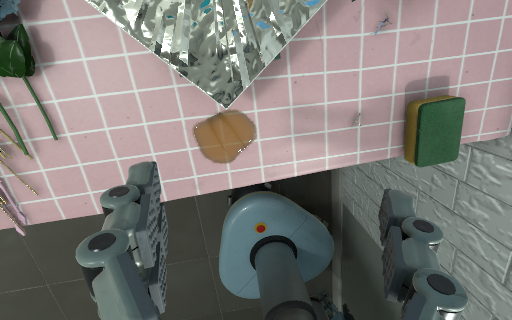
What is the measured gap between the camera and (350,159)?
0.40m

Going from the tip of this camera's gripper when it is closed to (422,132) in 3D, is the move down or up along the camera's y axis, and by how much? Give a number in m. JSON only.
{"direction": "up", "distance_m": 0.060}

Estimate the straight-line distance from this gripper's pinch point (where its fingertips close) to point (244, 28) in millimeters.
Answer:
193

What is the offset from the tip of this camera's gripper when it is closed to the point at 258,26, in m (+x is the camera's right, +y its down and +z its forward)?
(-0.005, -0.155, 0.117)

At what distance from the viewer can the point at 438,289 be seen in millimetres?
81

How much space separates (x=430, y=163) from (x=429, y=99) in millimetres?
93

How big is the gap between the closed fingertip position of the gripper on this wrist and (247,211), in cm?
86.0

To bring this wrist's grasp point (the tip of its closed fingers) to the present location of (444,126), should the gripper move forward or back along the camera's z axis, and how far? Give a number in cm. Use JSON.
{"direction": "forward", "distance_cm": 22.2}

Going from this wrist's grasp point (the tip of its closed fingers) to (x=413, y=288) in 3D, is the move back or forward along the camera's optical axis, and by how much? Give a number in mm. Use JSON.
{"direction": "back", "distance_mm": 58}

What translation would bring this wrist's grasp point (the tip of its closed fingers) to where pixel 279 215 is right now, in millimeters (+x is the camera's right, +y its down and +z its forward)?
(83, 192, 863)

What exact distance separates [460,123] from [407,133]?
0.07 m

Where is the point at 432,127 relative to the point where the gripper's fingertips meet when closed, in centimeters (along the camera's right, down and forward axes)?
(23.8, -6.7, 22.1)

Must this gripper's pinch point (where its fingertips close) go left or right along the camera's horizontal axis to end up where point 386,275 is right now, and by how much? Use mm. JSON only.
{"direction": "right", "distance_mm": 43}

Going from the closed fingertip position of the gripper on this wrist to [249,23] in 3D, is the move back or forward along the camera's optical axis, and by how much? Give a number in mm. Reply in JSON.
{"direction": "forward", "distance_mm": 116}

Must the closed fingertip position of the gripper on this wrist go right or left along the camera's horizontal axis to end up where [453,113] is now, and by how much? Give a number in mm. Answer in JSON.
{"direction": "right", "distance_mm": 265}

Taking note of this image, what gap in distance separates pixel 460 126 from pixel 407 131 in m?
0.07

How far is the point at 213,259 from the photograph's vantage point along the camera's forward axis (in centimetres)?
136.5

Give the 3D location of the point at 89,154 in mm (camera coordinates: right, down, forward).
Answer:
(-227, -7, 357)

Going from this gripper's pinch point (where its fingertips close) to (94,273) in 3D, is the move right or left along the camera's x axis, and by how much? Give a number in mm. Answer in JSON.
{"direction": "left", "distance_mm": 56}

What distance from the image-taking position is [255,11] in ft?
0.84
